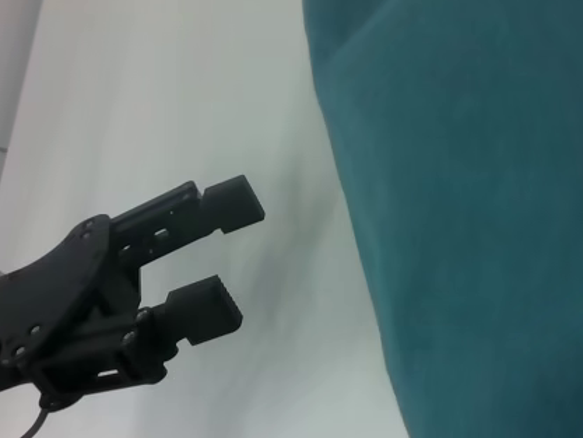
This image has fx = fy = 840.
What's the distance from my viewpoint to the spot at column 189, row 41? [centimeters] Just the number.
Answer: 51.8
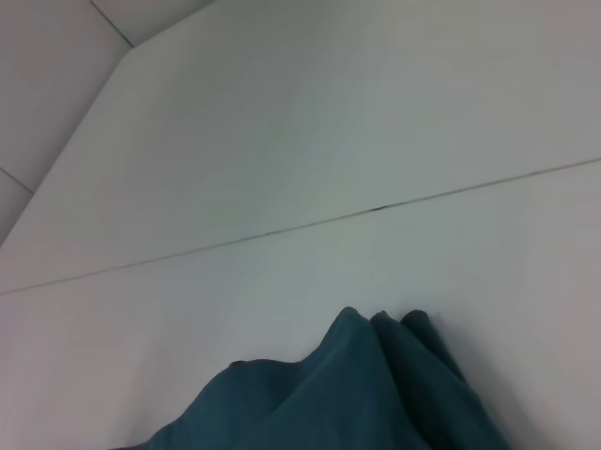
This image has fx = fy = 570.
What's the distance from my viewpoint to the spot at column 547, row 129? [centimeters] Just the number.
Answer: 39.1
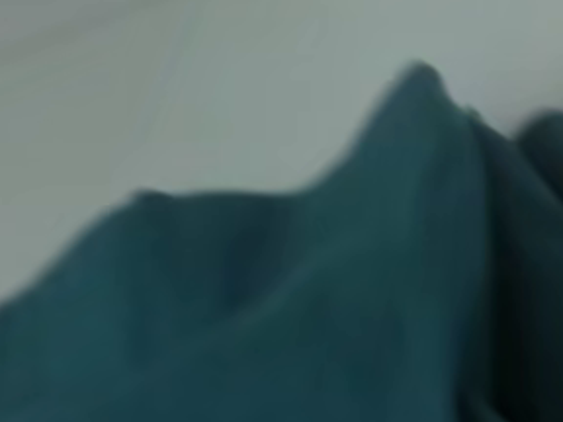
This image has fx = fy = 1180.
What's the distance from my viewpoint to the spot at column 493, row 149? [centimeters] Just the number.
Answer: 28.5
